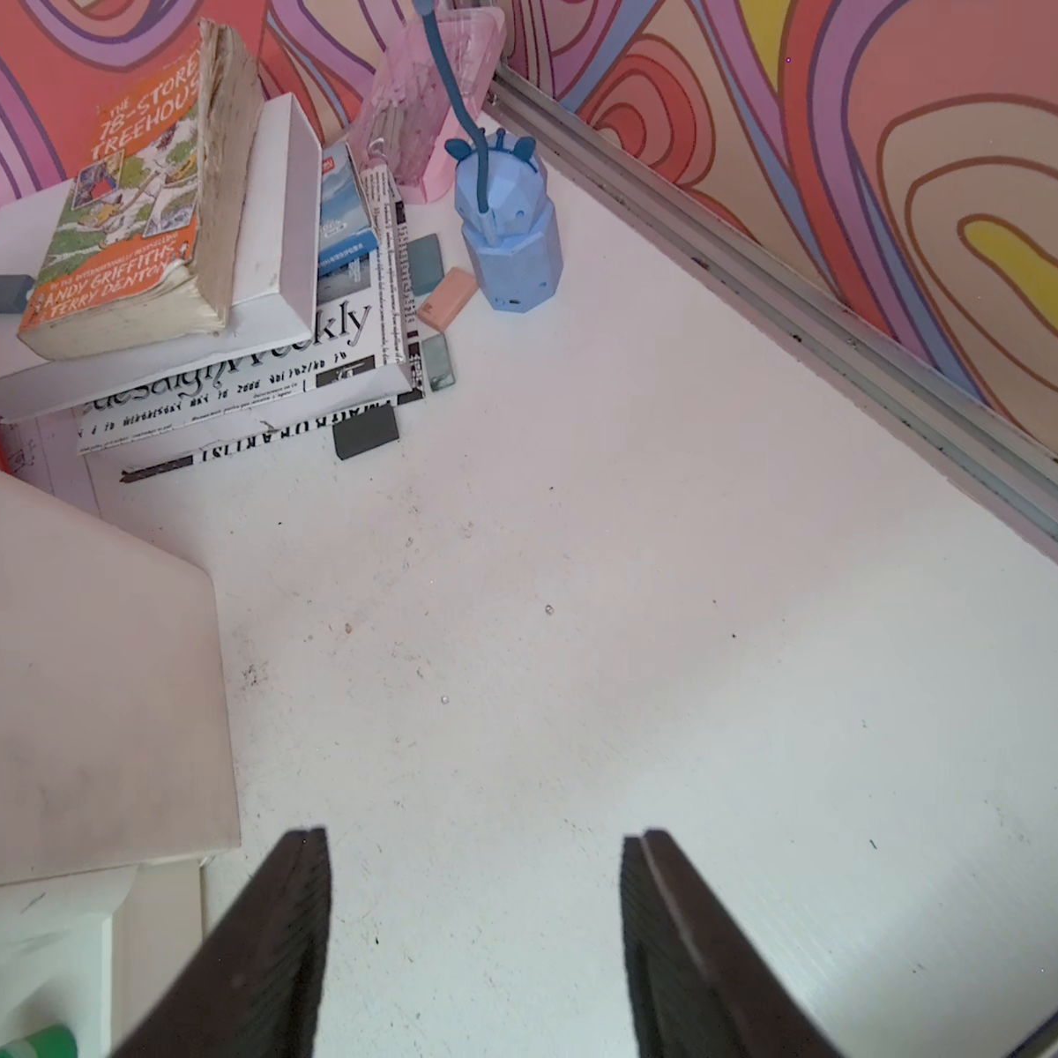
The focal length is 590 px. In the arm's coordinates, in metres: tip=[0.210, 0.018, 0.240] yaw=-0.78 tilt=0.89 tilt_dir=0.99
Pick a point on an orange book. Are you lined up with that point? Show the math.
Orange book: at (135, 273)
Where the gripper would land if it went straight down: (596, 824)
Error right in the image ≈ -0.231 m
Error up in the image ≈ 0.266 m
Image right, in the arm's axes = (cos(yaw), sin(yaw)) = (cos(-0.78), sin(-0.78)) = (0.711, -0.703)
Image up, in the arm's axes = (-sin(yaw), cos(yaw)) = (0.703, 0.711)
Move = error right × image right + error up × image up = -0.231 × (0.711, -0.703) + 0.266 × (0.703, 0.711) = (0.023, 0.352) m
Goal = tip + move = (0.210, 0.018) + (0.023, 0.352) = (0.233, 0.370) m
Length of the move = √(0.023² + 0.352²) = 0.353 m
Lined up (within 0.02 m)? 0.353 ≥ 0.02, so no
